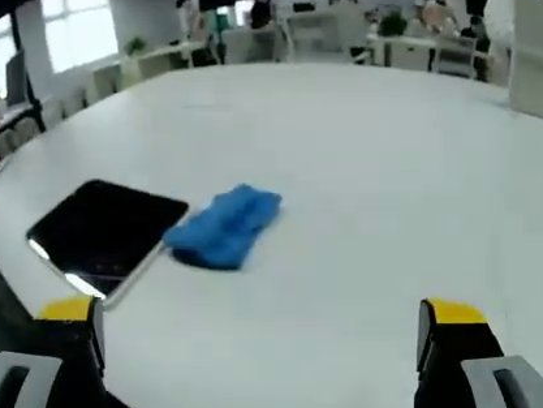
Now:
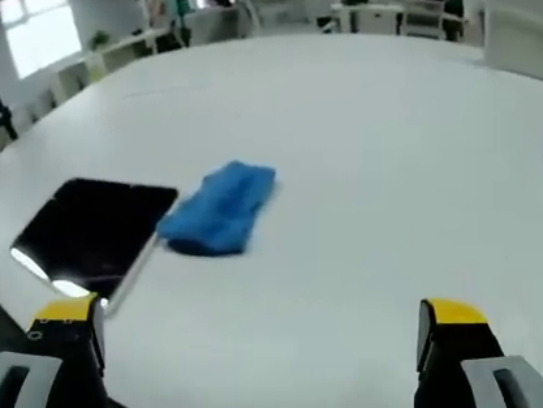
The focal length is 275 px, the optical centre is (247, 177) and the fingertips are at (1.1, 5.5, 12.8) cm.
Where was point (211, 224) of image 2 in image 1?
[214, 240]
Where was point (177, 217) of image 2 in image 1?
[184, 229]
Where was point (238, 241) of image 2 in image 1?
[239, 259]
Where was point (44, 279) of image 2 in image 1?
[56, 270]
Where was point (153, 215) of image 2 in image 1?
[162, 224]
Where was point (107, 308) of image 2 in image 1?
[108, 303]
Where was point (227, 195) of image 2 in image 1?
[232, 215]
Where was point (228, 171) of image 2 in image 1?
[236, 193]
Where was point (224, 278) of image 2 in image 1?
[223, 291]
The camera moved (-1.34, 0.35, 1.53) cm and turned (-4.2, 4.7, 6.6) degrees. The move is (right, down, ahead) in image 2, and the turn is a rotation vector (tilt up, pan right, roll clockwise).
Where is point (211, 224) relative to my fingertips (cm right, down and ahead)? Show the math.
Same point in image 1: (214, 240)
Lens distortion: small
Corrected for the turn = (214, 240) rotated by (4.2, -4.7, -6.6) degrees = (198, 224)
Shift in x = 198 - 211 = -13 px
Pixels from centre = 198 - 247 = -49 px
Depth = (focal length · move right - pixels from centre · move ahead) / shift = (275 · (-1.34) - (-49) · 1.53) / (-13) = (-368.5 - (-74.97)) / (-13) = -293.53 / (-13) = 22.6 cm
Right of the camera ≈ -3.0 cm
Down from the camera ≈ 4.0 cm
From the fingertips = (right, down, depth) - fingertips = (-3.0, 4.0, 22.6) - (1.1, 5.5, 12.8) = (-4.1, -1.5, 9.8) cm
Would the fingertips close on that exact spot? no
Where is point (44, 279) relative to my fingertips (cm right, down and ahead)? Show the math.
Same point in image 1: (56, 270)
Lens distortion: too large to triangulate
Depth ≈ 21.8 cm
Right of the camera ≈ -21.5 cm
Down from the camera ≈ 10.9 cm
From the fingertips = (right, down, depth) - fingertips = (-21.5, 10.9, 21.8) - (1.1, 5.5, 12.8) = (-22.6, 5.4, 9.0) cm
Would the fingertips close on that exact spot? no
